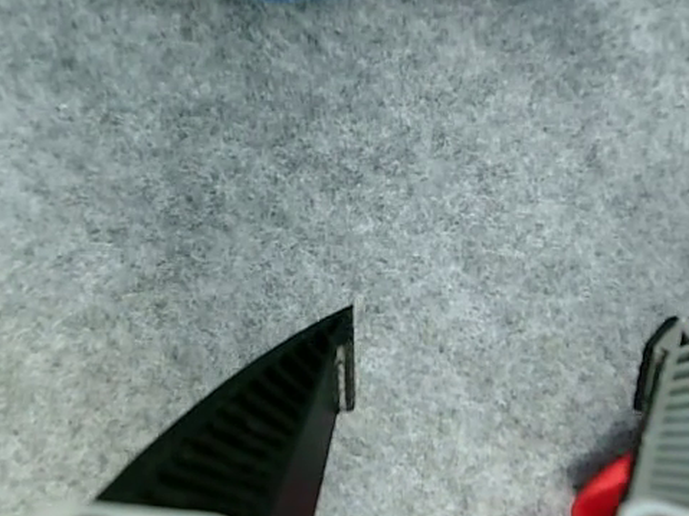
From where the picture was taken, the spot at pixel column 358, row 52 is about 157 millimetres away.
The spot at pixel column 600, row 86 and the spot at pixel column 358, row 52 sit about 60 millimetres from each other.
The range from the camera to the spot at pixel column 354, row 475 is 186 millimetres.
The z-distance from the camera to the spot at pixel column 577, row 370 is 175 millimetres.
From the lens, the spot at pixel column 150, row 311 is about 177 millimetres away.
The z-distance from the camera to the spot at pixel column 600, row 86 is 157 millimetres.
